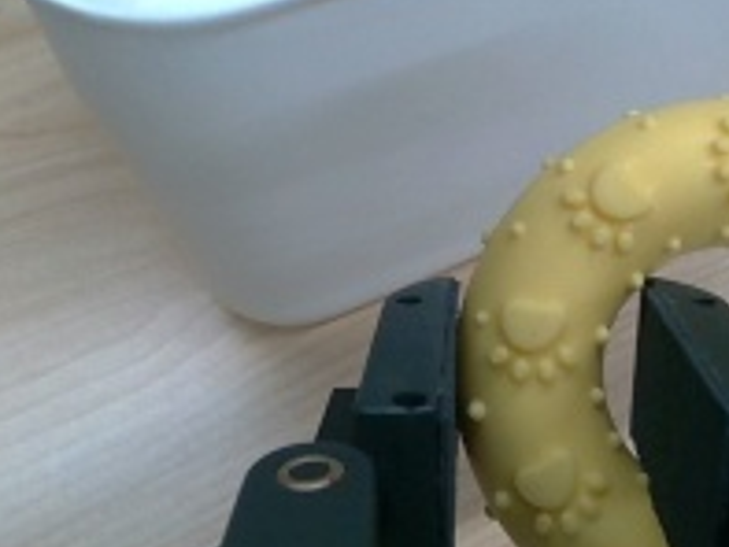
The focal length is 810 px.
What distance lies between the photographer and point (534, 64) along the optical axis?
0.179 meters

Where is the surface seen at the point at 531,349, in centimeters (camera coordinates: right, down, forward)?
(1.8, 0.8, 8.6)

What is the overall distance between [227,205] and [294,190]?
15 millimetres

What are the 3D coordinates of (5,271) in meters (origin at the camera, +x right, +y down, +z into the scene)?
(-0.118, 0.000, 0.284)

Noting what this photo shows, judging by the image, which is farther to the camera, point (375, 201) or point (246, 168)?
point (375, 201)

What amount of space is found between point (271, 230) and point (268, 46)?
68 mm

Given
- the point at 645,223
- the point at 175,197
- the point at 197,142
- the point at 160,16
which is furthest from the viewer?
the point at 175,197

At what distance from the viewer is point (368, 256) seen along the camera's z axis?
234mm

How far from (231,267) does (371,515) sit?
16.3cm

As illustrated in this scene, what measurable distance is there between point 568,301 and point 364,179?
0.114 metres

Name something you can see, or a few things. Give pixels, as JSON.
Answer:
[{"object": "yellow ring toy", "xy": [534, 327]}]

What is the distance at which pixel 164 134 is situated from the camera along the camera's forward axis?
161 mm

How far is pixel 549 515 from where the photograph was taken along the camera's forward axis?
0.086 metres

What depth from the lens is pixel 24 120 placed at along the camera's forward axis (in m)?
0.312

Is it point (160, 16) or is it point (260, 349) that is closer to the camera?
point (160, 16)

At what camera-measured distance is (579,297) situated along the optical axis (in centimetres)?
8.6

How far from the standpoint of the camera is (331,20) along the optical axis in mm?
142

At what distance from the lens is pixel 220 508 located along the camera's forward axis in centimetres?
24.5
